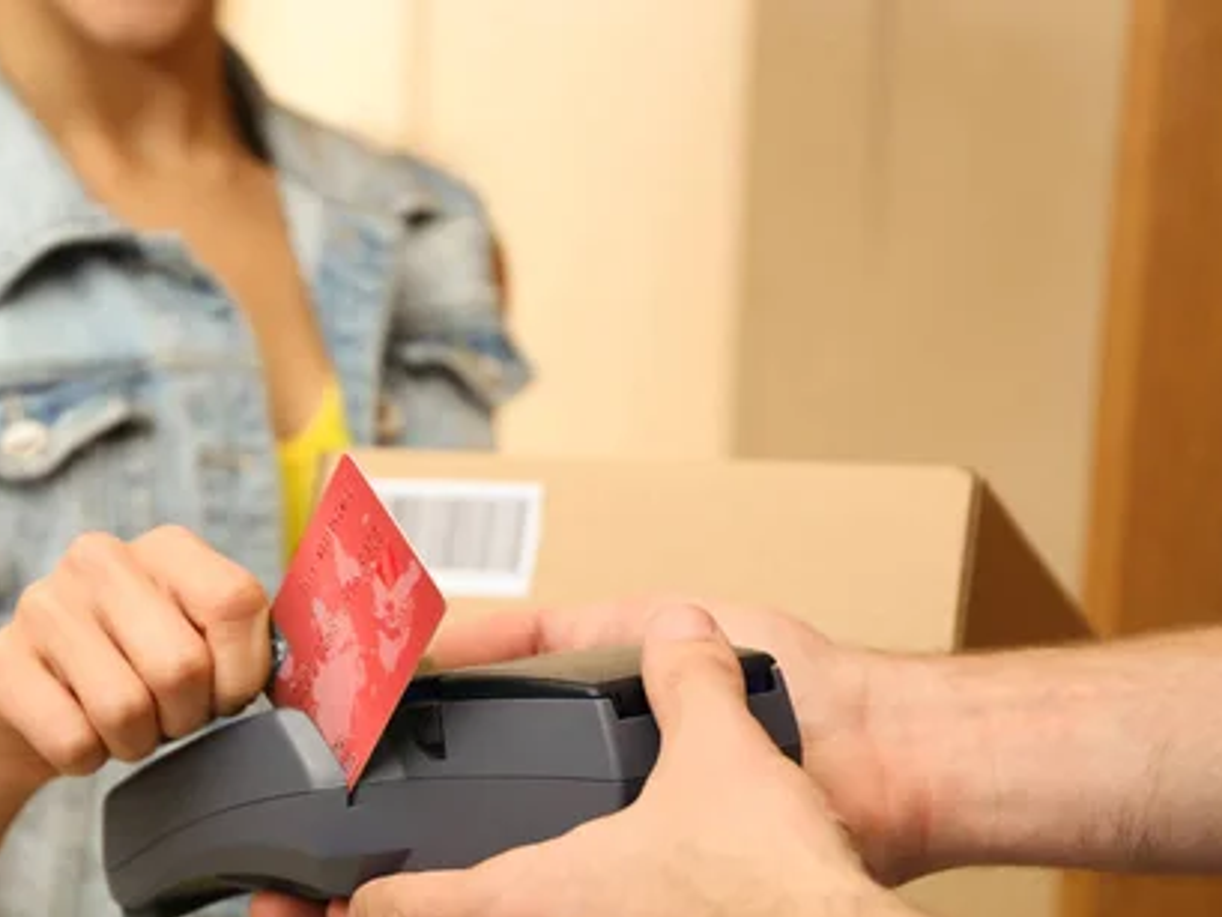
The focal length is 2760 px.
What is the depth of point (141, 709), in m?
0.732
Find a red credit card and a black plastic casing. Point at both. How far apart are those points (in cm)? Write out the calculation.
Red credit card: pixel (351, 619), depth ≈ 69.6 cm
Black plastic casing: pixel (407, 787), depth ≈ 70.3 cm
Gap across the image ≈ 4.5 cm
Depth gap = 70.3 − 69.6 = 0.7 cm
Straight-line distance = √(gap across the image² + depth gap²) = √(4.5² + 0.7²) = 4.6 cm
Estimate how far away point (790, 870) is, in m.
0.654
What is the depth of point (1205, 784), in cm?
79.8
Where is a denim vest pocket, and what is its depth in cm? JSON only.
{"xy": [22, 485], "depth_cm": 92.6}
